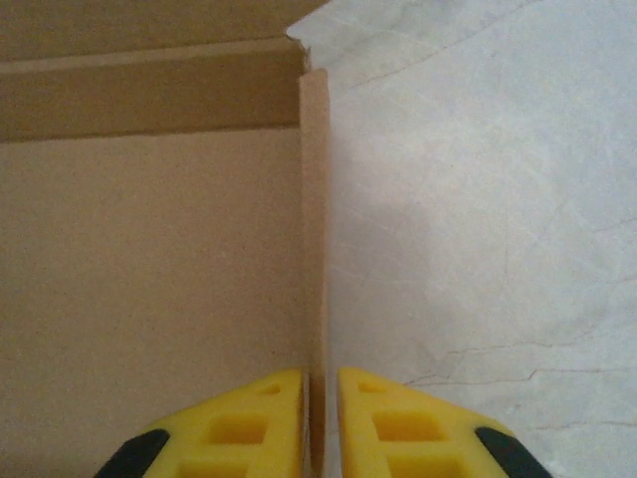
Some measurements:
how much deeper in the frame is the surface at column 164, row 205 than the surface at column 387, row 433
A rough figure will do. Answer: The front-to-back separation from the surface at column 387, row 433 back to the surface at column 164, row 205 is 6cm.
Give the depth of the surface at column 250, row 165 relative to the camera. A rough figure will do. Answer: The surface at column 250, row 165 appears at a camera distance of 13cm.
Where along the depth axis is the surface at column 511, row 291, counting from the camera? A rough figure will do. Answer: The surface at column 511, row 291 lies at roughly 12cm from the camera.
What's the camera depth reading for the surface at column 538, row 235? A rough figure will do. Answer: The image puts the surface at column 538, row 235 at a depth of 12cm.
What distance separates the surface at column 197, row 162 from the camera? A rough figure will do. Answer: In this image, the depth of the surface at column 197, row 162 is roughly 13cm.
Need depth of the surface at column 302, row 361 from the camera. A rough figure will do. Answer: In this image, the depth of the surface at column 302, row 361 is roughly 13cm.
